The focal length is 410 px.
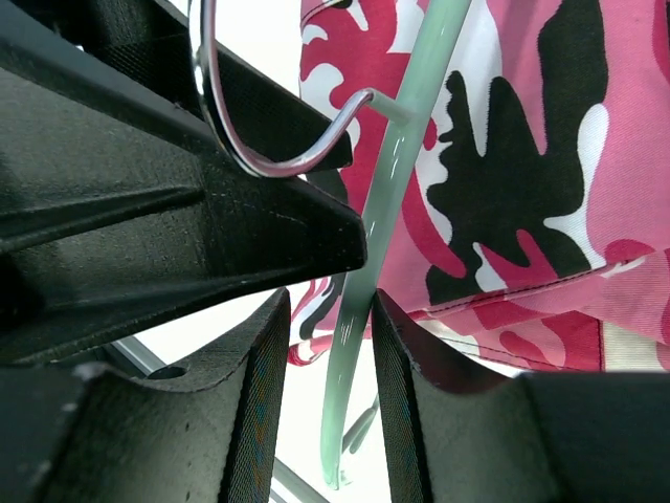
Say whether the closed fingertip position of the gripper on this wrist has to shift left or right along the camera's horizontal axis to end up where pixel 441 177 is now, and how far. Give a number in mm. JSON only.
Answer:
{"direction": "right", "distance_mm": 51}

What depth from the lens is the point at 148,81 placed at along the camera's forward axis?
128 millimetres

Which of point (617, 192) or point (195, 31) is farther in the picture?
point (617, 192)

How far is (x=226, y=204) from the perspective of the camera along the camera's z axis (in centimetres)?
8.1

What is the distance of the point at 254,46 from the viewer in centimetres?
29.6

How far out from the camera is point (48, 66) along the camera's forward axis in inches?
2.46

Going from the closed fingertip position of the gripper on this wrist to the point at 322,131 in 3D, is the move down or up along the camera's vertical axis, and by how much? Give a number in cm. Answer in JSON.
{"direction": "up", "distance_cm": 6.0}

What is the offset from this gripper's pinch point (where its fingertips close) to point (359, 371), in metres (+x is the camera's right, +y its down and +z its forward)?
(0.018, 0.061, 0.121)

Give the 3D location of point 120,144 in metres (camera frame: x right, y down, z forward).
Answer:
(-0.039, -0.019, 0.073)

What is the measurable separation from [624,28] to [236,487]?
186 millimetres

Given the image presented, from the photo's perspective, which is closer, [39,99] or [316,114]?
[39,99]

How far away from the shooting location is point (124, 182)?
0.077 m

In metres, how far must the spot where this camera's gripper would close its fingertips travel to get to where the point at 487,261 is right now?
0.075

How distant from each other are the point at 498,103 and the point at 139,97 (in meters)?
0.150

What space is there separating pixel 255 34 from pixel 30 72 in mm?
267

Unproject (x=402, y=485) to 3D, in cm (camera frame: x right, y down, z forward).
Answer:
(1.4, 5.0, 8.8)

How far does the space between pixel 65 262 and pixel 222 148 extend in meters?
0.042

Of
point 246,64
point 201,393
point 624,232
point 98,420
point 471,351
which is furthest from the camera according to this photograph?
point 471,351

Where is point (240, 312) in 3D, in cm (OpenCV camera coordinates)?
(-7.9, 5.1, 33.8)

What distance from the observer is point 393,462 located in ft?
0.332

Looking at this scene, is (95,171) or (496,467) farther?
(95,171)

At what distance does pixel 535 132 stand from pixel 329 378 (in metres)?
0.128

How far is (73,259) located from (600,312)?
197mm

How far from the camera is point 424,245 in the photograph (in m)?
0.192

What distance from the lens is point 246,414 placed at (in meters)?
0.080

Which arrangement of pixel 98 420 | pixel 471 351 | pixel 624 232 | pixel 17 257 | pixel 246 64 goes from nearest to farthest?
pixel 98 420 → pixel 17 257 → pixel 246 64 → pixel 624 232 → pixel 471 351

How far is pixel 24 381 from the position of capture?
33 mm
